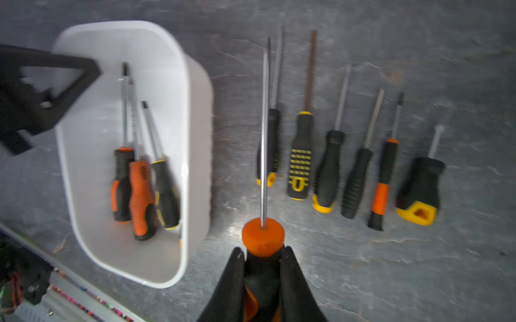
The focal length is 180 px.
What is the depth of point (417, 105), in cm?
19.8
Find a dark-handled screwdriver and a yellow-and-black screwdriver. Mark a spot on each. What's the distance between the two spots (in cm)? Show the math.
Dark-handled screwdriver: pixel (389, 151), depth ≈ 19.5 cm
Yellow-and-black screwdriver: pixel (275, 115), depth ≈ 21.3 cm
Gap in the image plane ≈ 12.9 cm
Depth gap = 21.3 − 19.5 = 1.8 cm
Distance = √(gap in the image plane² + depth gap²) = √(12.9² + 1.8²) = 13.0 cm
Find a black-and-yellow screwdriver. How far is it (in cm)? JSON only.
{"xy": [165, 201], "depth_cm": 23.1}
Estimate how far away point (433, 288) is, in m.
0.196
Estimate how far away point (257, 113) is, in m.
0.235
